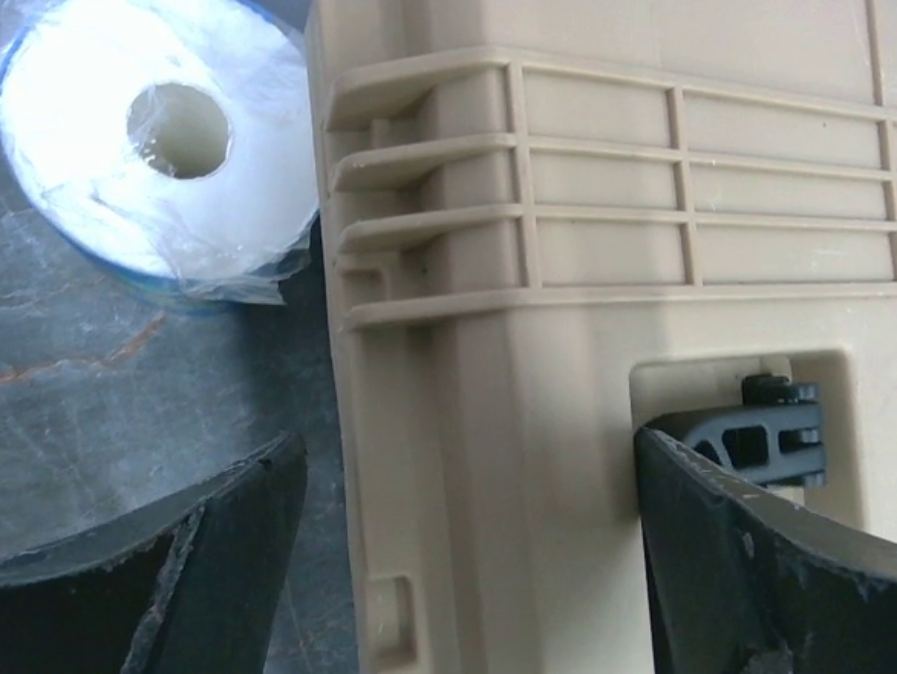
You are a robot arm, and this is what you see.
jaw tip to the black latch distance: 8.1 cm
the paper roll left or right of hand: Left
jaw tips to the paper roll forward along the tool axis: 12.5 cm
